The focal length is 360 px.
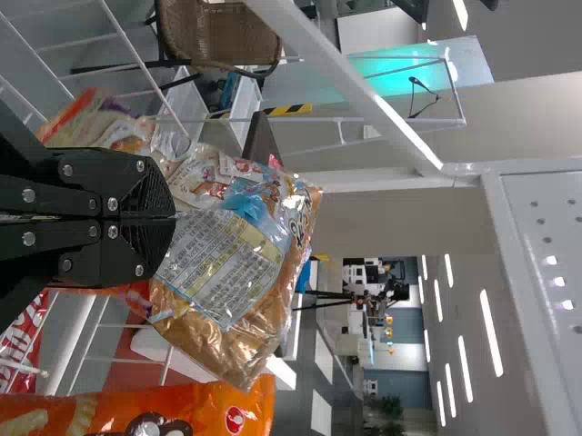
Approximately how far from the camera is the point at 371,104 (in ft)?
0.827

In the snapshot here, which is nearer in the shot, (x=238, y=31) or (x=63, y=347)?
(x=63, y=347)

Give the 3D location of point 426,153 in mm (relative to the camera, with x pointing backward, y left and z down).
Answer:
(-291, -107, -51)

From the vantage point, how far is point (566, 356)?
209 millimetres

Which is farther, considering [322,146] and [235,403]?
[322,146]

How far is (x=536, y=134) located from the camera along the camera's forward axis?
1725 millimetres

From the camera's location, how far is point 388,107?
0.263 meters

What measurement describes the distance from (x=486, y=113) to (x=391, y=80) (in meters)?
0.554

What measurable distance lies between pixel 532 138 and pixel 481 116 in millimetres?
270

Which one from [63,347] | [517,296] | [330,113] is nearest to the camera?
[517,296]

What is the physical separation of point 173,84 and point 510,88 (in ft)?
5.937

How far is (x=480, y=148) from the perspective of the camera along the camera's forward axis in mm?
1764

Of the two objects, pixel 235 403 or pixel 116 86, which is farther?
pixel 116 86

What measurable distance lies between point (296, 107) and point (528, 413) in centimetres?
216.5

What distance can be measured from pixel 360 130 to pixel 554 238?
1.836 metres

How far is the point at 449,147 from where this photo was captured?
1808 millimetres

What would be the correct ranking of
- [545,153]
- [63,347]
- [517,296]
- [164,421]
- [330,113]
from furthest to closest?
[330,113], [545,153], [63,347], [517,296], [164,421]

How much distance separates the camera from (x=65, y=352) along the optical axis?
0.936 ft

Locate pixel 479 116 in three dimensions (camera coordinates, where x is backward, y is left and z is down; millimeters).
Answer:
(-1871, -970, -524)

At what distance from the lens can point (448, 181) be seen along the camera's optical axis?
309 millimetres

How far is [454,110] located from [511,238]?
1.815m

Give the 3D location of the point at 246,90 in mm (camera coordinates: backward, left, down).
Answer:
(-2030, 273, -715)

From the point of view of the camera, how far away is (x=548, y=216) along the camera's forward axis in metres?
0.262
